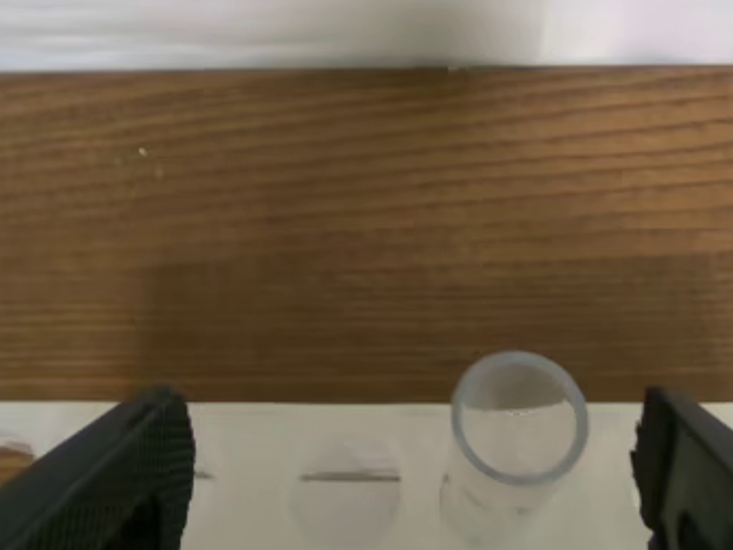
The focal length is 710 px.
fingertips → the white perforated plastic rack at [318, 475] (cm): 3.4
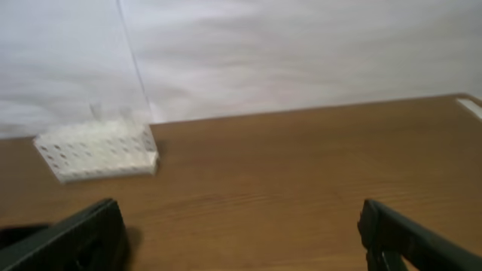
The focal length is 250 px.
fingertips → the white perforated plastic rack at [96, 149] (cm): 40.6
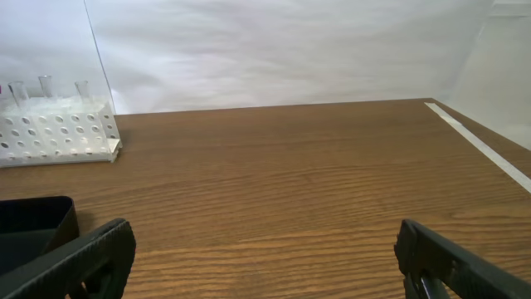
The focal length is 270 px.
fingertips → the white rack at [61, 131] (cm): 43.3
